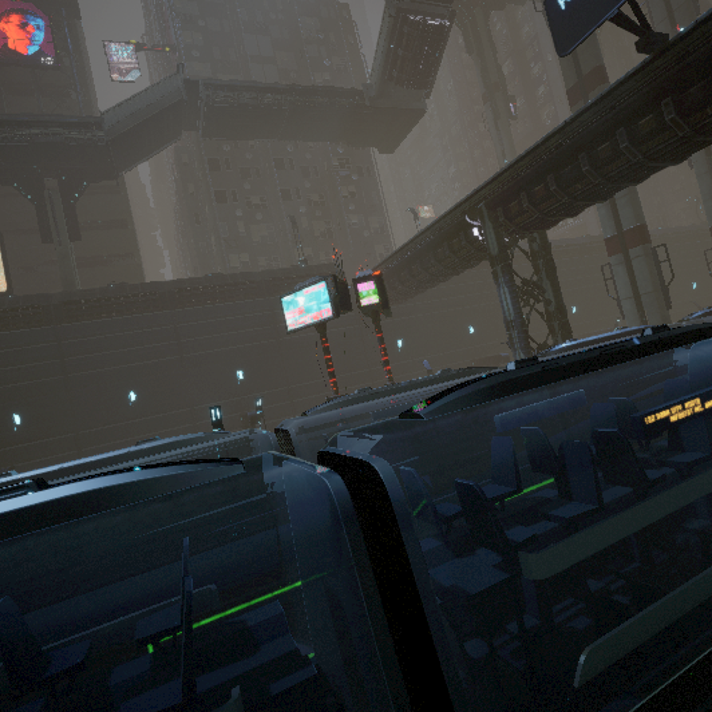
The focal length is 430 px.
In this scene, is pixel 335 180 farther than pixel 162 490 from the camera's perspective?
Yes

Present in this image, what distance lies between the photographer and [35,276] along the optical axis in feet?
106

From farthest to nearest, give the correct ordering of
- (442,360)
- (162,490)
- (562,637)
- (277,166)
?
(277,166) → (442,360) → (562,637) → (162,490)

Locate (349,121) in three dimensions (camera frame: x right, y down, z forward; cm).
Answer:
(-52, -1931, 3522)

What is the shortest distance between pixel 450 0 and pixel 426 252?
68.9 feet

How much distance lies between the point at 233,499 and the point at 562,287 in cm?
3714

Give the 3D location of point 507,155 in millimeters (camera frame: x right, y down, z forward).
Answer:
(15147, -19976, 42989)

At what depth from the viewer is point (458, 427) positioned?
39.5ft

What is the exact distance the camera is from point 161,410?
2495cm

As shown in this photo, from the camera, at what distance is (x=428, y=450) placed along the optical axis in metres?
11.7

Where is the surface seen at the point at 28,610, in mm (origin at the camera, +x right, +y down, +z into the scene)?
(-7347, 5723, 9512)

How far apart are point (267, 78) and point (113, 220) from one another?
20.0 metres

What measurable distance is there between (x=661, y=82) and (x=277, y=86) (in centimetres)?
2620

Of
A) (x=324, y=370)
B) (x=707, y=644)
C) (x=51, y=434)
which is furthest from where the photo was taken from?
(x=324, y=370)

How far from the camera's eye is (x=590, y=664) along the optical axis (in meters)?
3.98

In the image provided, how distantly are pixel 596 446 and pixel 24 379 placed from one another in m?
26.7

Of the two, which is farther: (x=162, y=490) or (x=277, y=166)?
(x=277, y=166)

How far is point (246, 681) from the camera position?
12.4ft

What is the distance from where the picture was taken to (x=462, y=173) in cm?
7808

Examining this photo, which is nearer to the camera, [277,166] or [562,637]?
[562,637]

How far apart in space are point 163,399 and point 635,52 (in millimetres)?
90248

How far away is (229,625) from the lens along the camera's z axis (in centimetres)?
446

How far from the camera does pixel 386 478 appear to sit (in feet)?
12.0
